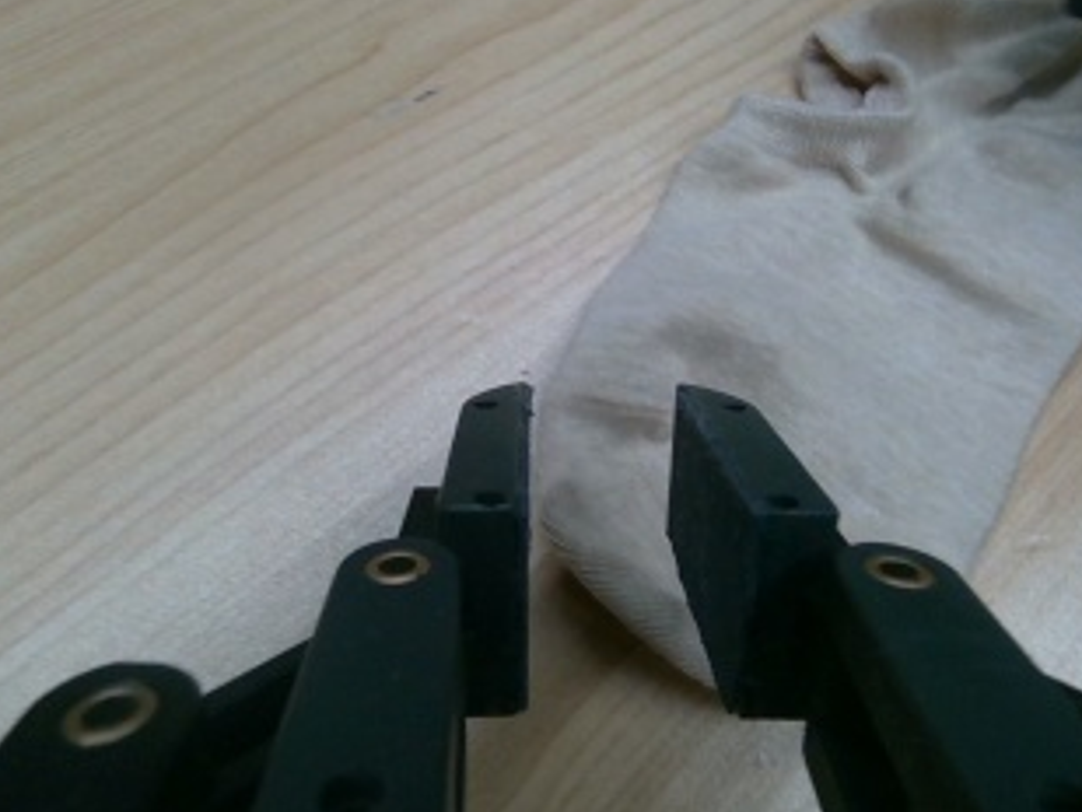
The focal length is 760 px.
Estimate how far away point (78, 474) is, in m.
0.130
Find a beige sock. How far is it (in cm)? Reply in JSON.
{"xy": [856, 281], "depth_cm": 15.1}
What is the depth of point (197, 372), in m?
0.140
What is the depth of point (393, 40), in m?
0.185
